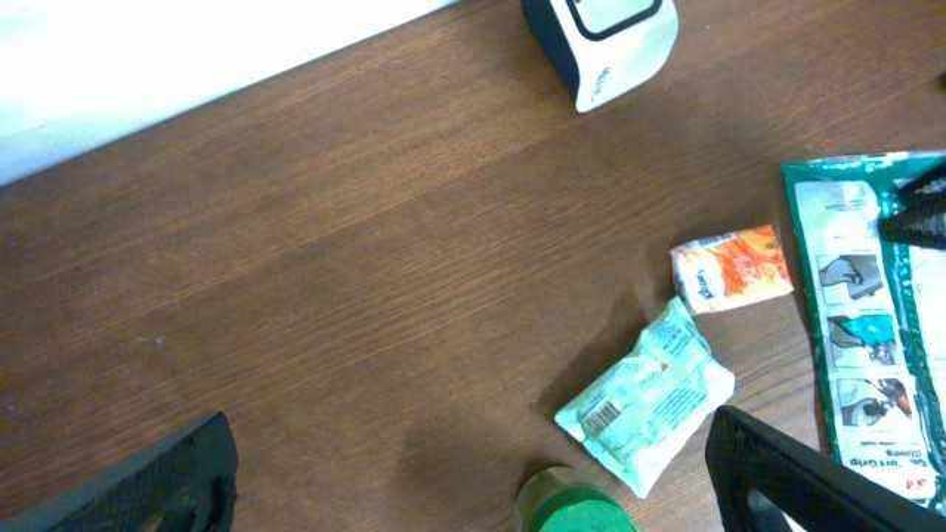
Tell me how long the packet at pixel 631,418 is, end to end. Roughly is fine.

11 cm

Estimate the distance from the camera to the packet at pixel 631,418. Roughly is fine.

34 cm

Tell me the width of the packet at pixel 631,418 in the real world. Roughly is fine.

7 cm

